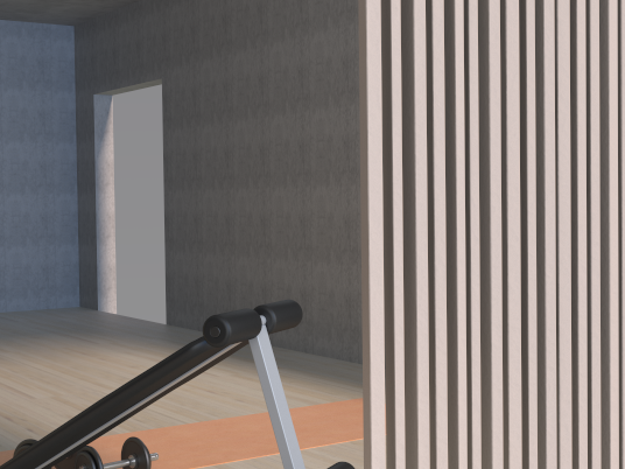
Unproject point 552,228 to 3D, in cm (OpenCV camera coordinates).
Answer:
(29, -1, 127)

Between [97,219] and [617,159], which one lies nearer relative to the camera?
[617,159]

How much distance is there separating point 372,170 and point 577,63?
353mm

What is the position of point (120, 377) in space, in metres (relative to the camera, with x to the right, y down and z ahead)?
(-1.13, 0.84, 6.07)

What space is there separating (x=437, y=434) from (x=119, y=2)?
327 inches

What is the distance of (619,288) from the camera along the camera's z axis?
1.37 m

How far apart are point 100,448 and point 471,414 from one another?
335cm

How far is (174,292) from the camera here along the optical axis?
852 cm

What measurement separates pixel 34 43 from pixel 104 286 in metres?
2.43

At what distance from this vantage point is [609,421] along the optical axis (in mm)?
1348

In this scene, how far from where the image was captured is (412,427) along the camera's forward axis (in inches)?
46.5

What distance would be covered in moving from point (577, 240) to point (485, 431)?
0.27 m

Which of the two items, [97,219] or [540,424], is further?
[97,219]

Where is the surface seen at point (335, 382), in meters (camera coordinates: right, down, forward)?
(0.13, 0.83, 5.85)

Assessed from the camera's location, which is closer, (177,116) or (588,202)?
(588,202)

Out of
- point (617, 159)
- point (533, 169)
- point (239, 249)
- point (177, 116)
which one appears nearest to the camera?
point (533, 169)

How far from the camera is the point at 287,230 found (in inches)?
280

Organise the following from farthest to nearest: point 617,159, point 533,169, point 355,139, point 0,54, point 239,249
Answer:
point 0,54 > point 239,249 > point 355,139 > point 617,159 > point 533,169

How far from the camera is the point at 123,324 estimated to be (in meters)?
8.66

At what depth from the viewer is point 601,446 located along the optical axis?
1.37m

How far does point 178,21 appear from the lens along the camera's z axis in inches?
327

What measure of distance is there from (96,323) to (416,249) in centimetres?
790

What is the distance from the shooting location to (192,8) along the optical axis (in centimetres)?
811
